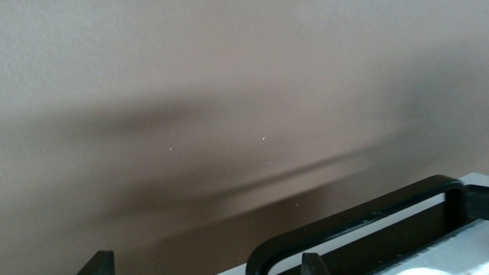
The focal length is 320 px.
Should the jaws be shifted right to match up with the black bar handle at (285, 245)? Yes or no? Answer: Yes
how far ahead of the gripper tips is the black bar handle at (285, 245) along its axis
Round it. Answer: About 2 centimeters along the axis.
